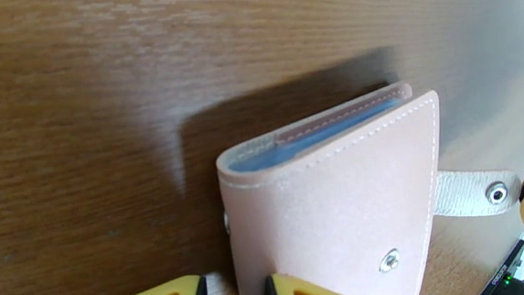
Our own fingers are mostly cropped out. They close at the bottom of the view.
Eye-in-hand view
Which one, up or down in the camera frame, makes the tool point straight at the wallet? Up
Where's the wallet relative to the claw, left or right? Right
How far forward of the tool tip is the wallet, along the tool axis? About 0.009 meters
